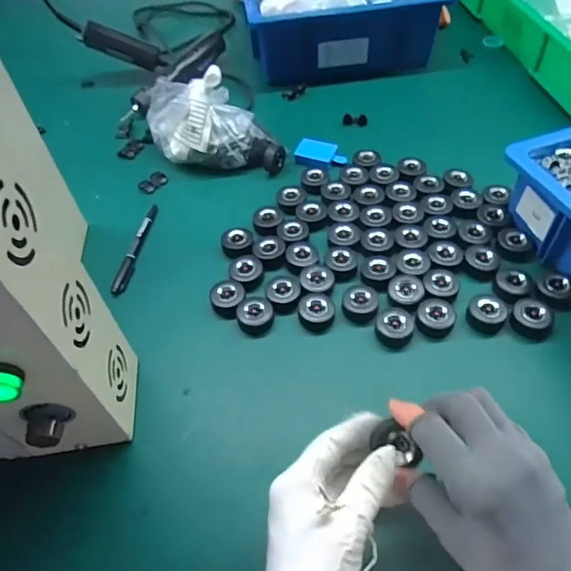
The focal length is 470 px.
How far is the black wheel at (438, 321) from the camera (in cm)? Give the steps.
Edges: (415, 319), (455, 318)
Physical span across the view ≈ 4.1 cm
Span in the image = sqrt((455 - 415)^2 + (319 - 318)^2) = 40 px
Depth = focal length * physical span / span in the image = 470 * 4.1 / 40 = 48.2 cm
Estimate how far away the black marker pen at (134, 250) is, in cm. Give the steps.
Edges: (157, 205), (113, 296)
Physical span across the view ≈ 12.1 cm
Span in the image = sqrt((157 - 113)^2 + (296 - 205)^2) = 101 px
Depth = focal length * physical span / span in the image = 470 * 12.1 / 101 = 56.3 cm
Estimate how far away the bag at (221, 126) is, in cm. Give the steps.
Edges: (150, 90), (281, 169)
Physical span across the view ≈ 20.6 cm
Span in the image = sqrt((281 - 150)^2 + (169 - 90)^2) = 153 px
Depth = focal length * physical span / span in the image = 470 * 20.6 / 153 = 63.3 cm
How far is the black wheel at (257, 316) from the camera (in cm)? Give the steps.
Edges: (254, 296), (255, 336)
Physical span across the view ≈ 4.2 cm
Span in the image = sqrt((255 - 254)^2 + (336 - 296)^2) = 40 px
Depth = focal length * physical span / span in the image = 470 * 4.2 / 40 = 49.4 cm
